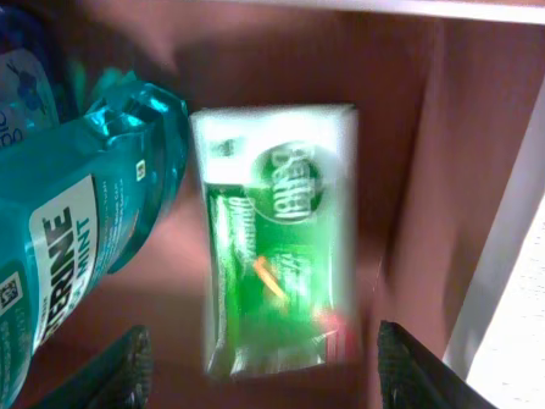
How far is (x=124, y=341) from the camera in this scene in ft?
0.270

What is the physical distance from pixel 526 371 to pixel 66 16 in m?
0.266

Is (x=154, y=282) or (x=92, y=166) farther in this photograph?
(x=154, y=282)

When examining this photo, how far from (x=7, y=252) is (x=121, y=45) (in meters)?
0.110

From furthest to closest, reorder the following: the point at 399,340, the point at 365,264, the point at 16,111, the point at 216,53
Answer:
the point at 365,264, the point at 216,53, the point at 16,111, the point at 399,340

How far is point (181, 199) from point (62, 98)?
64 mm

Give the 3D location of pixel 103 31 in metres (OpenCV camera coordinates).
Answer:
(-0.067, -0.068, 0.152)

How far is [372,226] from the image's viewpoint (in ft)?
0.575

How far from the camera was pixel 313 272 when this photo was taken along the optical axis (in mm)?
143

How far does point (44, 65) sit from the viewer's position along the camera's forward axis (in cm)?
14.8

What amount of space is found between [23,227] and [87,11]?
11.1 centimetres

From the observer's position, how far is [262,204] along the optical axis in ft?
0.450

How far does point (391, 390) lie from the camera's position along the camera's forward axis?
69 millimetres

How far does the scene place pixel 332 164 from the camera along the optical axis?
0.446ft

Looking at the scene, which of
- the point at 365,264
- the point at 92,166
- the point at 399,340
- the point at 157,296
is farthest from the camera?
the point at 157,296

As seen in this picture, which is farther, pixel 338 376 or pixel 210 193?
pixel 338 376

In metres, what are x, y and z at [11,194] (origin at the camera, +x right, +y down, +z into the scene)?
(-0.052, -0.002, 0.076)

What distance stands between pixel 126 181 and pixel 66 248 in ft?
0.104

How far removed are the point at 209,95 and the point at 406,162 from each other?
0.276 ft

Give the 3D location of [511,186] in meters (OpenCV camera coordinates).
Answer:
(0.045, -0.003, 0.077)

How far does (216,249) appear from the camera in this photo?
0.140 metres

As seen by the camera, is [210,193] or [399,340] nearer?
[399,340]

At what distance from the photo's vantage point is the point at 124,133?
12.1 centimetres
